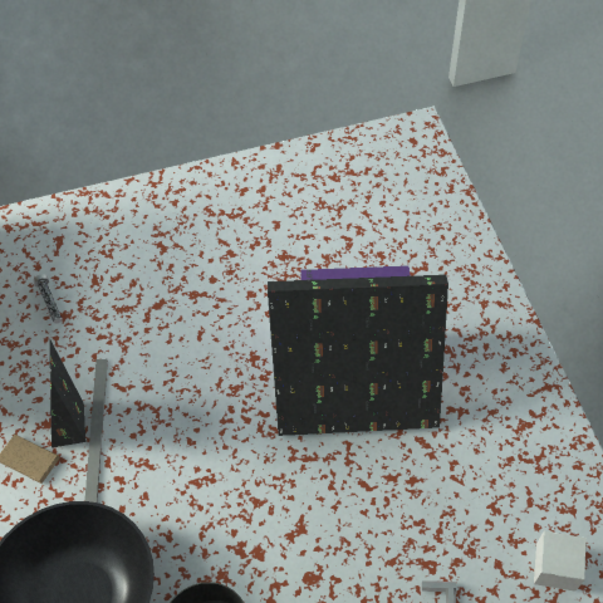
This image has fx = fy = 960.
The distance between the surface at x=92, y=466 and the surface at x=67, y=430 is 1.8 inches.
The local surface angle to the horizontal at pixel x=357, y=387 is 68°.
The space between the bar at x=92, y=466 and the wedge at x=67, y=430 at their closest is 0.2 inches.
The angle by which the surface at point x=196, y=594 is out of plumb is 1°.
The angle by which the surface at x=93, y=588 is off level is 0°.
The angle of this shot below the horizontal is 58°.
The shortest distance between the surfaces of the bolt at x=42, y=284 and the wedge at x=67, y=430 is 3.8 inches.
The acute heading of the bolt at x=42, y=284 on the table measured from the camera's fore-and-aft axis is 23°.
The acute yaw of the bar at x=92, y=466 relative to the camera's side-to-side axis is 88°.
